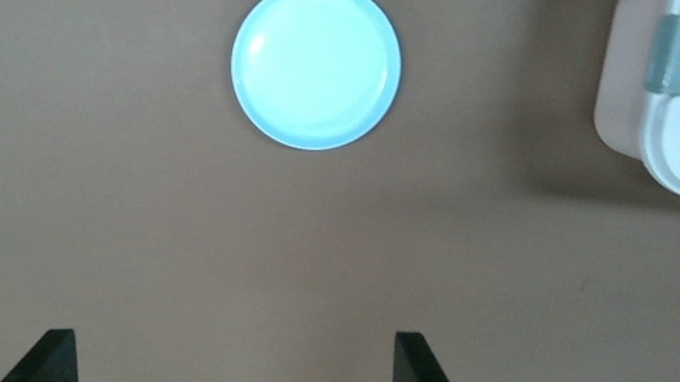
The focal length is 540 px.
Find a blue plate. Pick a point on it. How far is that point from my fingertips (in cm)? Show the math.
Where the fingertips would meet: pixel (234, 362), depth ≈ 16.4 cm
Blue plate: pixel (317, 64), depth ≈ 60.8 cm
Forward = object depth - fingertip depth = 60.8 - 16.4 = 44.4 cm
Right of the fingertips ≈ 6.6 cm
Down from the fingertips ≈ -16.8 cm
Straight-line distance = √(forward² + right² + down²) = √(44.4² + 6.6² + (-16.8)²) = 47.9 cm
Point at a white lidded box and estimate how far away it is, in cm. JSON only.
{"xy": [669, 90], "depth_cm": 44.5}
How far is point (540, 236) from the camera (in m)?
0.632
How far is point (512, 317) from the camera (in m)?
0.651
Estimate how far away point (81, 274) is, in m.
0.678
